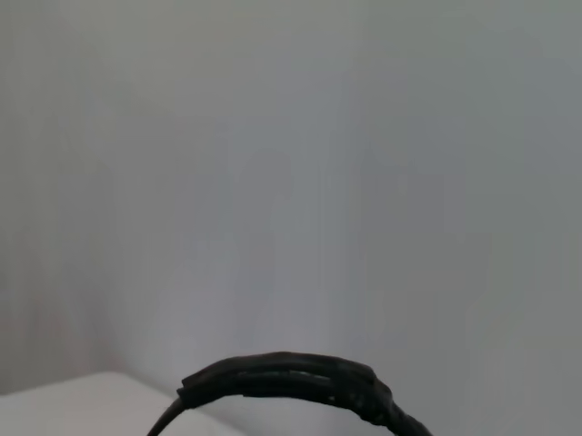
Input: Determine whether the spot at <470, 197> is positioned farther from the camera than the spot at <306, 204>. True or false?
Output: False.
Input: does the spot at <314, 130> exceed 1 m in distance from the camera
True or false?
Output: False.
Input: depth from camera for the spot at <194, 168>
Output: 0.720 m.
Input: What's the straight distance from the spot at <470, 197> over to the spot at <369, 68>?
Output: 0.158 m.
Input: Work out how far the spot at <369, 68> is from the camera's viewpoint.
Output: 0.518 m.
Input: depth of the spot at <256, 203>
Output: 0.638 m.
